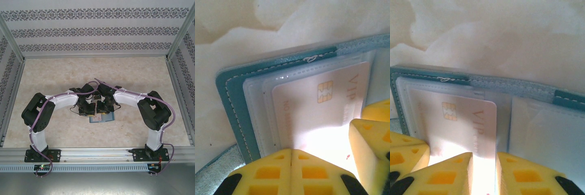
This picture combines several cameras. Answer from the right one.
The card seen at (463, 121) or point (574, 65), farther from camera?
card seen at (463, 121)
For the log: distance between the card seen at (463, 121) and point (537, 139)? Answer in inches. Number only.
1.6
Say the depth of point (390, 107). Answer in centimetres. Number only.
12.1
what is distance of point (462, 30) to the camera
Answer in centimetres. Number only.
7.7
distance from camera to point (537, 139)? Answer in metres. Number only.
0.084
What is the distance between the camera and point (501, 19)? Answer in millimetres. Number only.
69
